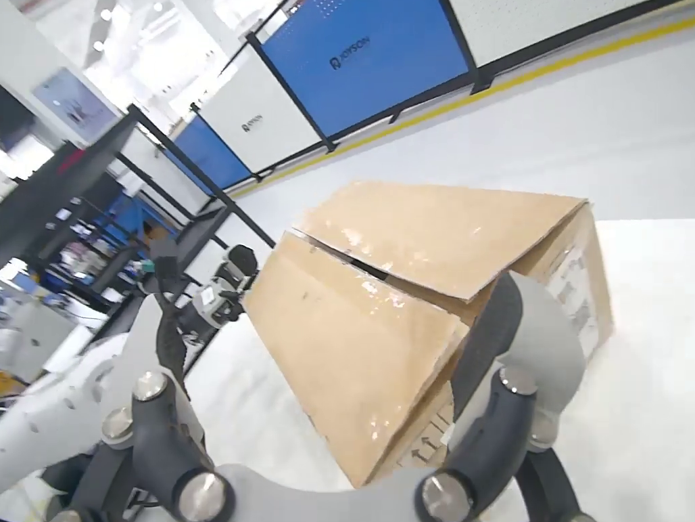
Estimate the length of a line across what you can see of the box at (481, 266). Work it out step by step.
True span ≈ 26.9 cm
Edges: (292, 389), (585, 200)
Apparent span = √((585 - 292)² + (389 - 200)²) = 349 px
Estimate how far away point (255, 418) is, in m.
0.544
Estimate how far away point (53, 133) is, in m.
3.000
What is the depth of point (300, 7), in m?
2.224
